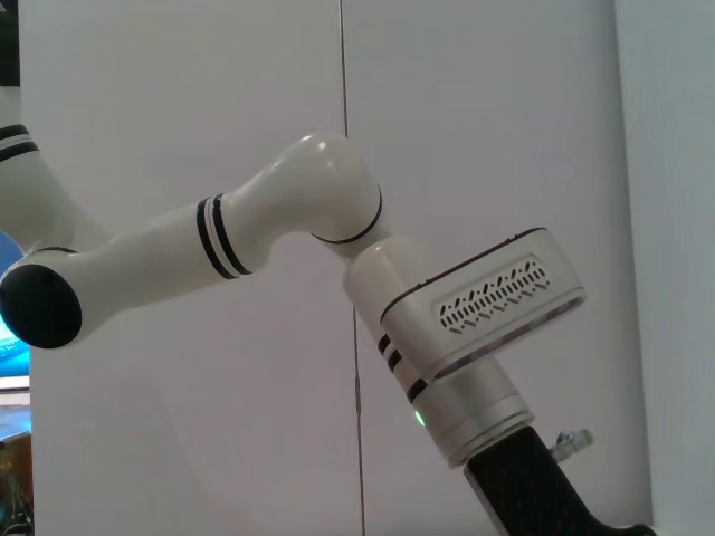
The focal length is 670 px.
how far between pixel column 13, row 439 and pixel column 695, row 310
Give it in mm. Somewhere around 1856 millimetres.
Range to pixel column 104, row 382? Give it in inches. 31.8 inches, roughly.
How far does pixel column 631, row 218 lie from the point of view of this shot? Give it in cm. 86.4 centimetres or so.
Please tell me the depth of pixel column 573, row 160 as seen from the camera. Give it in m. Looks like 0.867 metres.
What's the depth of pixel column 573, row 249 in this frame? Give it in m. 0.868 metres or so.
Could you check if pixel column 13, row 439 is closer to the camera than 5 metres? Yes
